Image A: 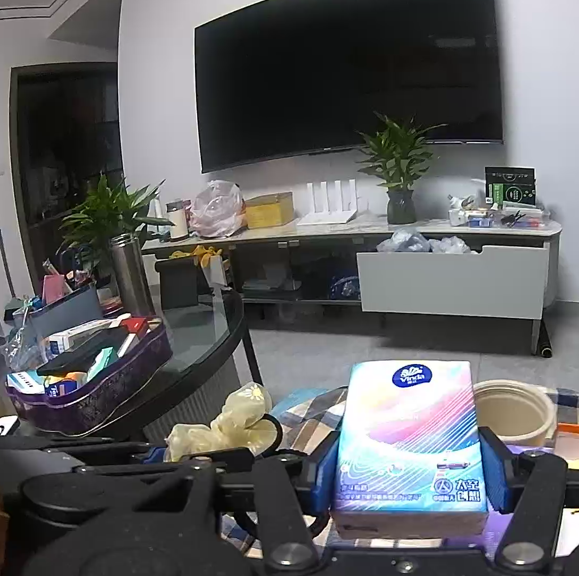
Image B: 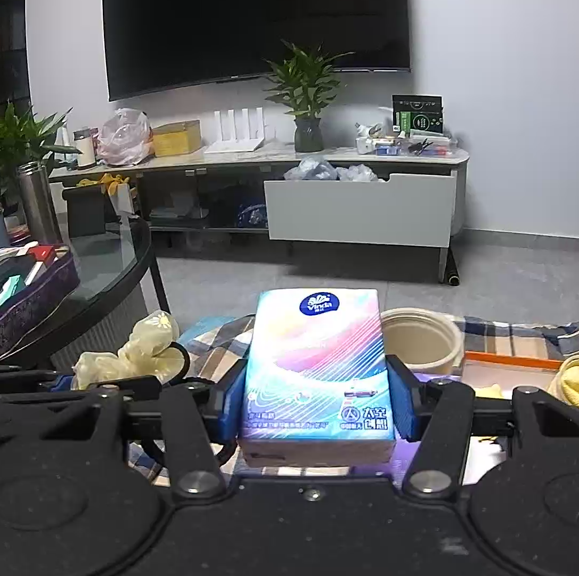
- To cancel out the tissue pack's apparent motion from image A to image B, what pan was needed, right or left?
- Left
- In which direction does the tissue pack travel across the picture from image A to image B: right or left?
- Left
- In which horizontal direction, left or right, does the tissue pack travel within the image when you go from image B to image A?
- Right
